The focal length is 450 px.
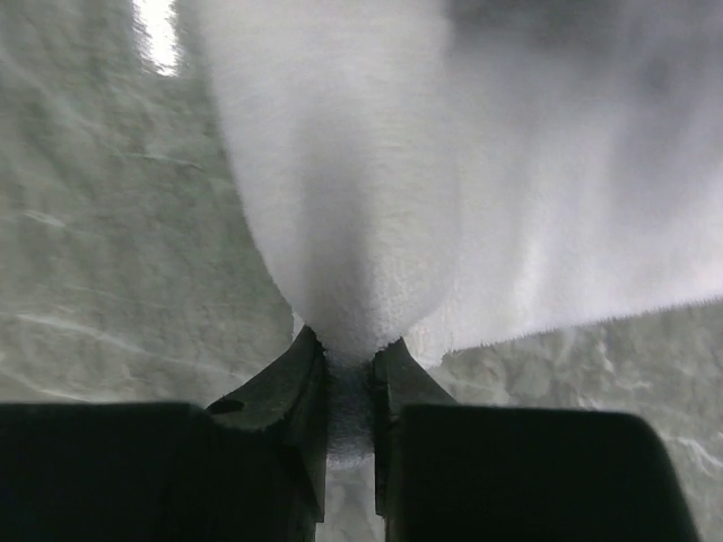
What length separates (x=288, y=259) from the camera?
0.464 ft

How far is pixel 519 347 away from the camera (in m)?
0.187

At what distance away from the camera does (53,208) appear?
0.140 m

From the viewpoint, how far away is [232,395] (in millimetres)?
81

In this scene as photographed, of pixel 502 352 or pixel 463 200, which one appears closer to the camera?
pixel 463 200

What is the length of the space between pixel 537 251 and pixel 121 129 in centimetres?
14.8

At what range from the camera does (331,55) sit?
13.2 cm

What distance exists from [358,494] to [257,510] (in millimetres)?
159

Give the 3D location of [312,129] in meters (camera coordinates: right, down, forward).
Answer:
(-0.018, -0.043, 0.137)

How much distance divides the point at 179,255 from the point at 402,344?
0.086m

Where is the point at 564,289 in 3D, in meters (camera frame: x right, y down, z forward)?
(0.077, 0.008, 0.176)

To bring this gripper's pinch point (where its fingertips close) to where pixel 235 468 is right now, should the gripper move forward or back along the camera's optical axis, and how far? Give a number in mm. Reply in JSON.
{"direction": "back", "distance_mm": 99}

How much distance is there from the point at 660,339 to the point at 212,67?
0.690 ft

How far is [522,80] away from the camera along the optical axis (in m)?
0.146

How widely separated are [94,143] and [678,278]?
224mm

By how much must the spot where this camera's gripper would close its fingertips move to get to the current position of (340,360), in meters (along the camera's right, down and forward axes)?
(-0.002, 0.005, -0.036)

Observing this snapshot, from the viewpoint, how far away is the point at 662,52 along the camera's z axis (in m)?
0.145

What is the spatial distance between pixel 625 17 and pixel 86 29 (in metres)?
0.164

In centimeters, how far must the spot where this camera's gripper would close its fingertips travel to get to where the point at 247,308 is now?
4.2

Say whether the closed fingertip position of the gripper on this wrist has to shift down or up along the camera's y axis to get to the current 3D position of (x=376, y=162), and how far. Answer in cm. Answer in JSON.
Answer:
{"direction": "up", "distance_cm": 5.3}

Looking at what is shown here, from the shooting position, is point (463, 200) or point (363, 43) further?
point (463, 200)

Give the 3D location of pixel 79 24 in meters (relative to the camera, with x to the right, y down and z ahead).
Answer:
(-0.083, -0.070, 0.125)

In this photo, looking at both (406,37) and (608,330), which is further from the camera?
(608,330)

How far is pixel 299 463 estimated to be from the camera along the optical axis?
0.073 metres

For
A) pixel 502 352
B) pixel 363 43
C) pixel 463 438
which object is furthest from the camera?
pixel 502 352

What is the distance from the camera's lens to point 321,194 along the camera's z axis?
0.460ft

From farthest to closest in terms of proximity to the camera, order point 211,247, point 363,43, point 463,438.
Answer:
point 211,247 → point 363,43 → point 463,438
